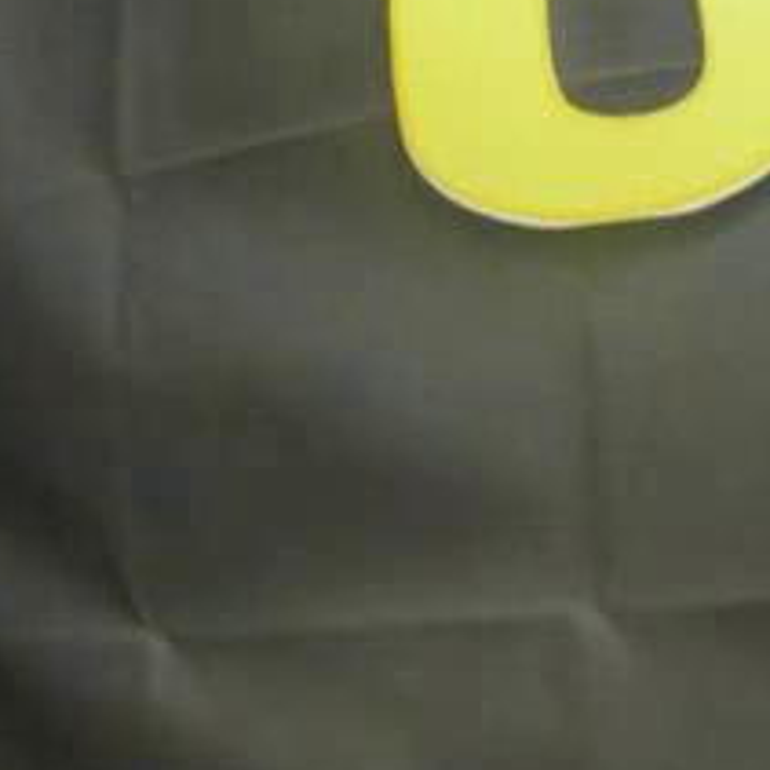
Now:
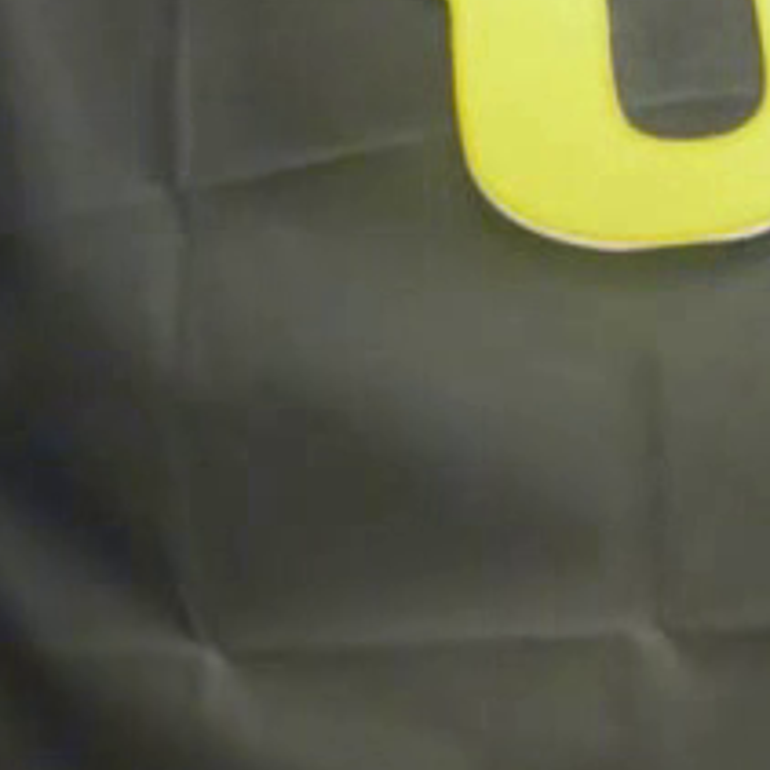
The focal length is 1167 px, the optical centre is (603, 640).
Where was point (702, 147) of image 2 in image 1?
[640, 123]
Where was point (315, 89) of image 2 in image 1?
[256, 72]
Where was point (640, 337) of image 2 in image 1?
[579, 316]
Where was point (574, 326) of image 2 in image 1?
[513, 306]
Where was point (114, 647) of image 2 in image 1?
[60, 635]
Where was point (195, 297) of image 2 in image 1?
[135, 283]
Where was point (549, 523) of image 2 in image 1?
[486, 505]
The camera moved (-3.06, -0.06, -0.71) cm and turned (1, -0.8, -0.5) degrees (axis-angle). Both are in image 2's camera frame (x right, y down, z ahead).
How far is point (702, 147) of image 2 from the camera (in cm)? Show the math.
Same point in image 1: (640, 123)
Lens distortion: too large to triangulate
Depth by eye ≈ 74.7 cm
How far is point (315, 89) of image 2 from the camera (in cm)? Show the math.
Same point in image 1: (256, 72)
Lens distortion: too large to triangulate
Depth by eye ≈ 77.4 cm
